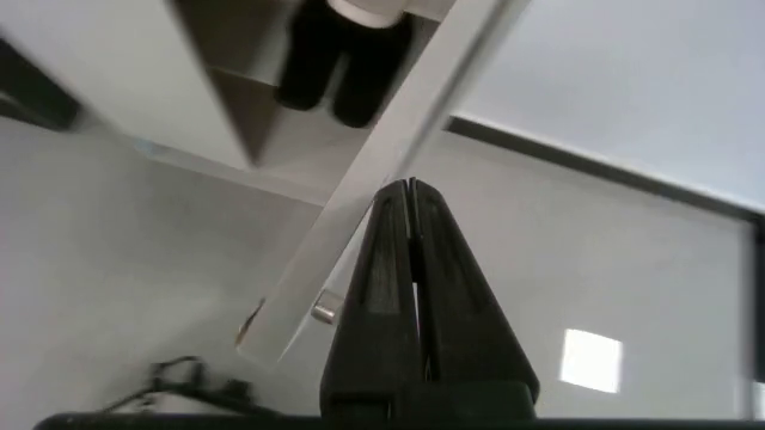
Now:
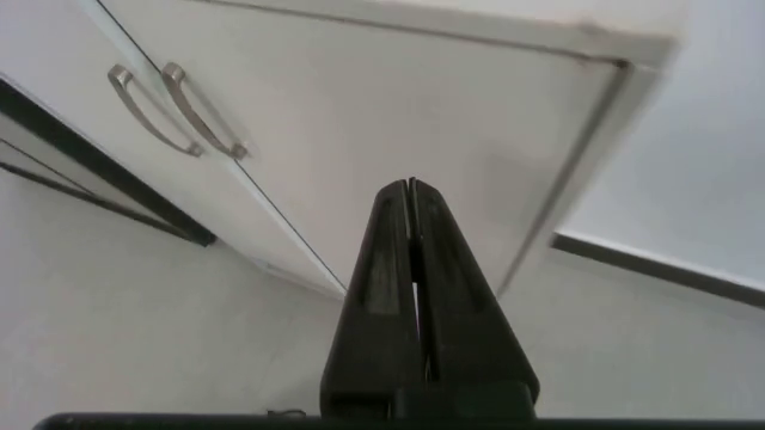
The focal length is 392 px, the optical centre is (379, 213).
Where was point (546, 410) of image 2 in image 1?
hidden
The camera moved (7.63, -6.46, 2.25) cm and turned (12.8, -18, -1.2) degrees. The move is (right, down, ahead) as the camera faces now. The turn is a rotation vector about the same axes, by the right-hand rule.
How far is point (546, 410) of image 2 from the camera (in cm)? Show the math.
Match in image 1: hidden, so can't triangulate
Depth: about 77.1 cm
